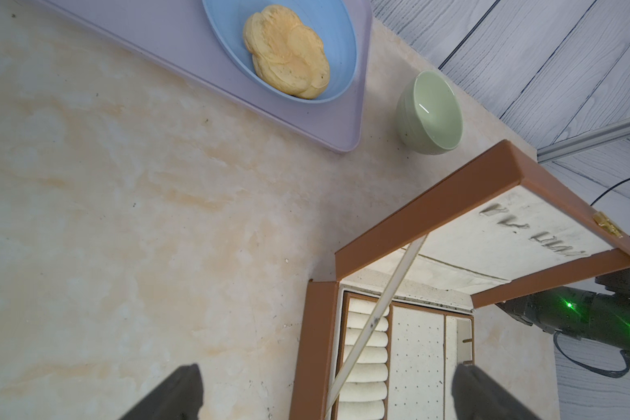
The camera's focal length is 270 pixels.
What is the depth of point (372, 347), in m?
0.264
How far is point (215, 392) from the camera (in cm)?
23.8
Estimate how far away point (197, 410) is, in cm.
9.1
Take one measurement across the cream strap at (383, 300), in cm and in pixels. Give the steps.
Actual size ~ 15.4 cm
Edges: (326, 407), (418, 238)
Apparent size = sqrt((418 - 326)**2 + (407 - 238)**2) = 192 px
